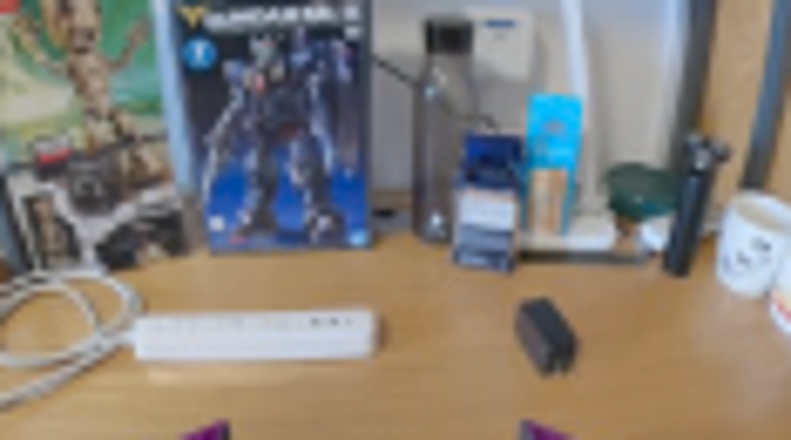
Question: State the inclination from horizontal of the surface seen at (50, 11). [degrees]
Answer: ~85°.

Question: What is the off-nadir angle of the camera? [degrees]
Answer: ~59°.

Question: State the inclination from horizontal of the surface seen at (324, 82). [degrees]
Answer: ~88°.

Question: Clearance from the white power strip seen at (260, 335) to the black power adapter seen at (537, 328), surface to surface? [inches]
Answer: ~5.0 inches.

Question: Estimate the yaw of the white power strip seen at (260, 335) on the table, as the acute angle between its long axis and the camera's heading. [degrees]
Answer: ~85°.

